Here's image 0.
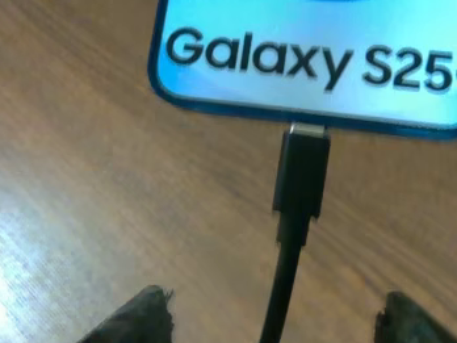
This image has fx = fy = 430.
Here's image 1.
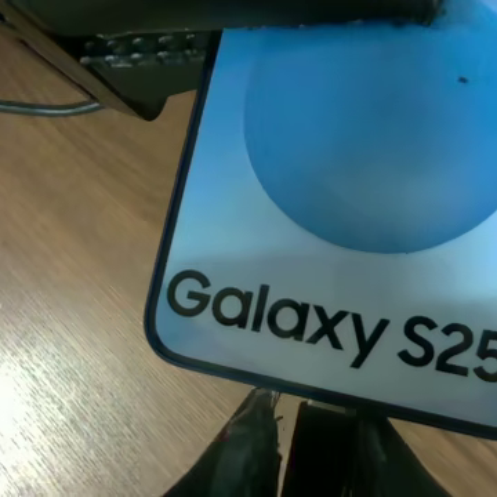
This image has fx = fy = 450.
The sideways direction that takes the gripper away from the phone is left.
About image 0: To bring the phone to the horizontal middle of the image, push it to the left.
